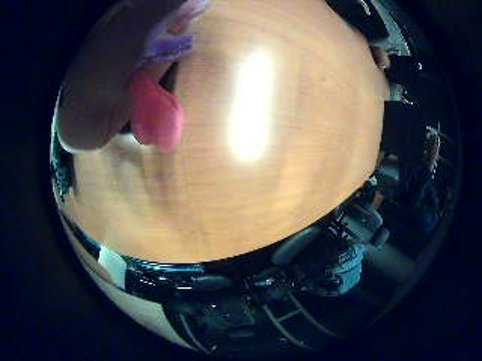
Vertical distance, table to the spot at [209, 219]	0.0in
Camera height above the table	4.1in
